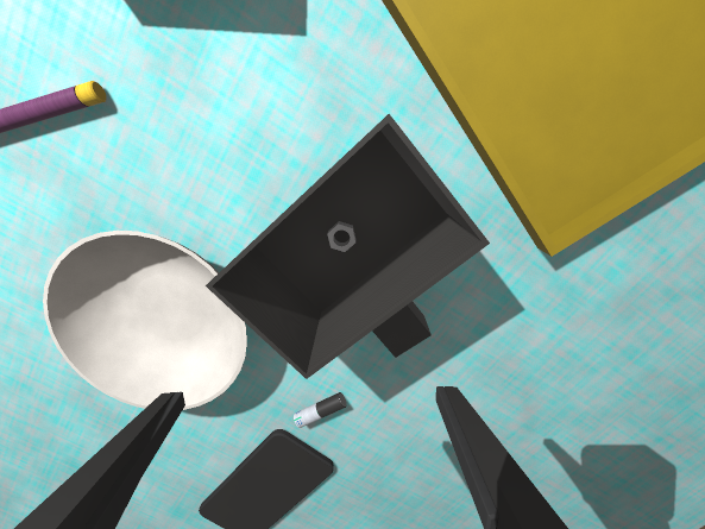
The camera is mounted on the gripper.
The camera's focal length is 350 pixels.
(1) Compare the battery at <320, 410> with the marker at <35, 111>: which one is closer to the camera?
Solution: marker
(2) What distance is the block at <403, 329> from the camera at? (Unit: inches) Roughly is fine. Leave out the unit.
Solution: 10
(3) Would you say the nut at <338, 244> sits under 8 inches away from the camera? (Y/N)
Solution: N
